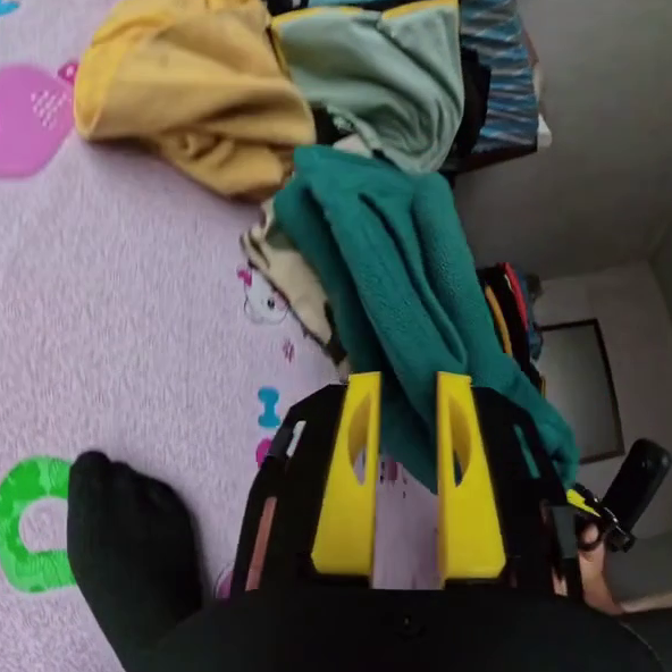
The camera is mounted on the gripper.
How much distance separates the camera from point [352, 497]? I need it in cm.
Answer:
7.3
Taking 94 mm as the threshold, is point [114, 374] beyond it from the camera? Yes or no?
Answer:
yes
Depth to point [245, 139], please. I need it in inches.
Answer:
11.1
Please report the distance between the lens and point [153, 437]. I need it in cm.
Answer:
21.7
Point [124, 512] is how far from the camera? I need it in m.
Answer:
0.157
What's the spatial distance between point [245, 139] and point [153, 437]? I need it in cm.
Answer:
27.2
